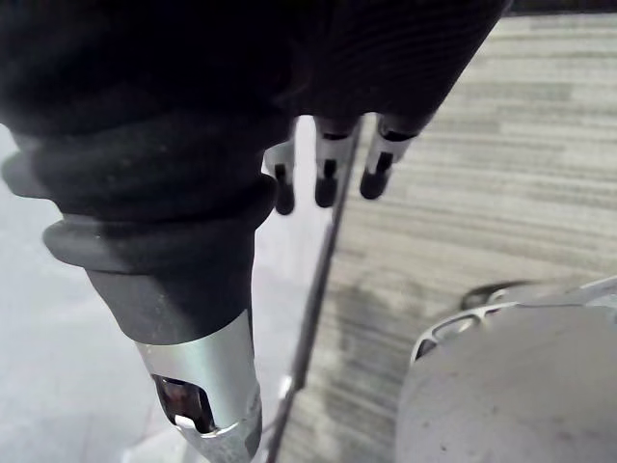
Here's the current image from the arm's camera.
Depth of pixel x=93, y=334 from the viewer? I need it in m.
It's 0.227 m away.
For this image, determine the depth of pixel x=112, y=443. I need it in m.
Looks like 0.260 m.
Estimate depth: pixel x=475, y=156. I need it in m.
0.566 m, roughly.
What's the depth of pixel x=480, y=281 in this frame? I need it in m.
0.530 m from the camera.
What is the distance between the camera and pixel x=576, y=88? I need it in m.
About 0.524 m.
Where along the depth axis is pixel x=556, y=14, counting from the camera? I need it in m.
The camera is 0.542 m from pixel x=556, y=14.
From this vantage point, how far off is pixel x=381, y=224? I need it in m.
That's 0.607 m.
